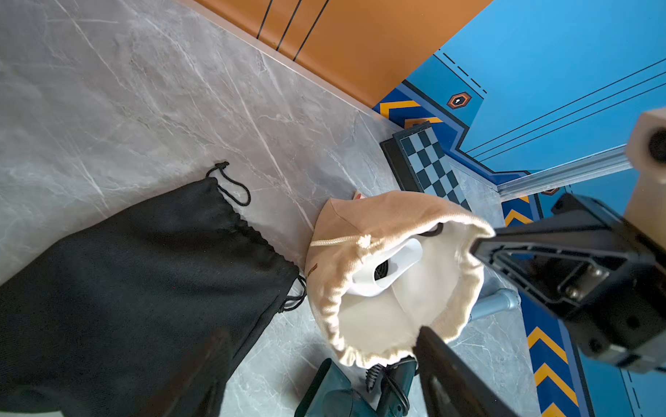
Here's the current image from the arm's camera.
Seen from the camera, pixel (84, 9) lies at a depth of 27.1 centimetres.
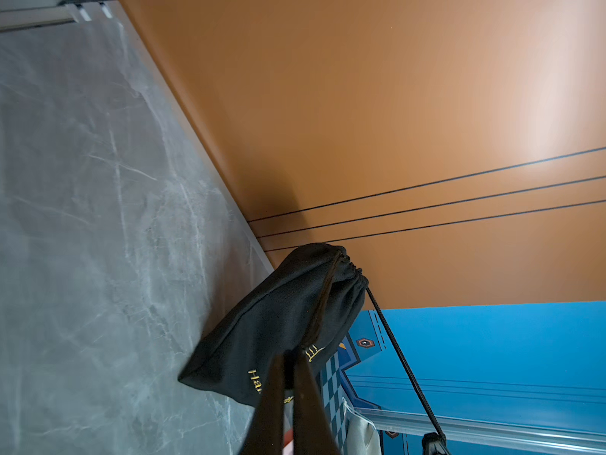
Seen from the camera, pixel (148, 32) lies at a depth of 29.1 centimetres.
